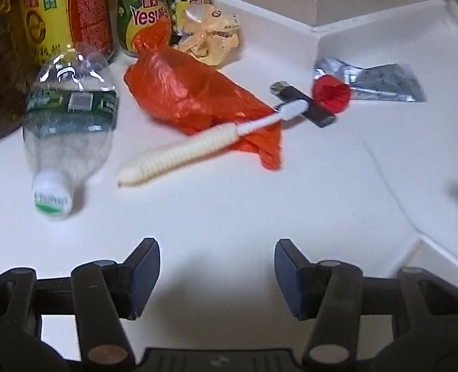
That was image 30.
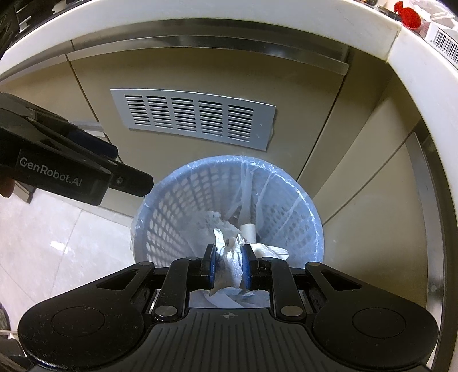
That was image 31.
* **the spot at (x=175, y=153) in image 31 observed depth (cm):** 34.3
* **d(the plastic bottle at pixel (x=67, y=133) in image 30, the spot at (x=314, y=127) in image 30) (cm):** 23.1
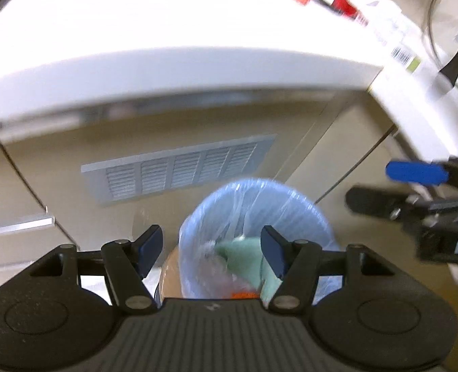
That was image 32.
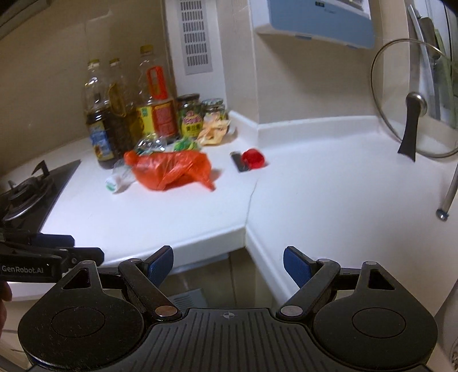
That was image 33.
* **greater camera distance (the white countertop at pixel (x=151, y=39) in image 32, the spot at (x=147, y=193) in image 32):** spot at (x=147, y=193) in image 32
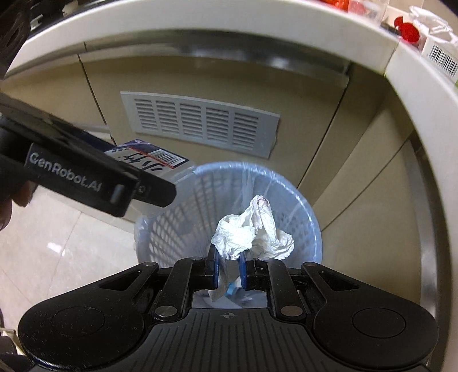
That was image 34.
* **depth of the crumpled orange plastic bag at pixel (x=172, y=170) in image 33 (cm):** 35.2
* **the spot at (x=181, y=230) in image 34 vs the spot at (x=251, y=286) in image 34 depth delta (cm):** 26.0
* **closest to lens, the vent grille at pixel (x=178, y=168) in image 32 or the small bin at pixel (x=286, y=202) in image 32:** vent grille
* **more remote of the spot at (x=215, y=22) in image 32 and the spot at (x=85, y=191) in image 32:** spot at (x=85, y=191) in image 32
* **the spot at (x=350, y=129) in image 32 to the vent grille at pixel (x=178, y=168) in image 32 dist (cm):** 23.1
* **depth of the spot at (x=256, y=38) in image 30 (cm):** 45.5
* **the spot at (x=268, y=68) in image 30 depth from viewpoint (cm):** 43.9
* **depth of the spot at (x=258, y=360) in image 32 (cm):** 4.4
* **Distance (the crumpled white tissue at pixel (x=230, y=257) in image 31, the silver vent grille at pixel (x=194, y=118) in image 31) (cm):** 19.8
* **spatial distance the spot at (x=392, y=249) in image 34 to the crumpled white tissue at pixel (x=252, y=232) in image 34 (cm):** 10.7
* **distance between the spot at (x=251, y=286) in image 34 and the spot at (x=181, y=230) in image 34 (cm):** 27.5
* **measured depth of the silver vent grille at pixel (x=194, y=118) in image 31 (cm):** 26.2
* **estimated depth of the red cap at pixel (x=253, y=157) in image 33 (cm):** 39.1
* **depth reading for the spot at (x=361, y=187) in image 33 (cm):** 31.9
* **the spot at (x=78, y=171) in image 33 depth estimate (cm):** 51.9
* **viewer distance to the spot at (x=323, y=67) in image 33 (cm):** 40.5
